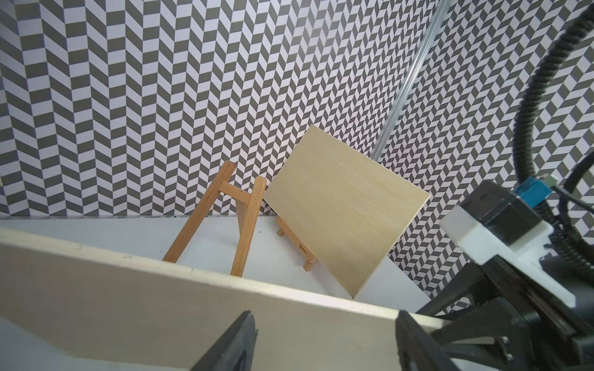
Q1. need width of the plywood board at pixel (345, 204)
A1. About 24.4 centimeters.

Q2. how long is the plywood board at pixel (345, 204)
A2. About 34.5 centimeters.

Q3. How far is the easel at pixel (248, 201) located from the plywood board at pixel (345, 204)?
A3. About 23.6 centimeters.

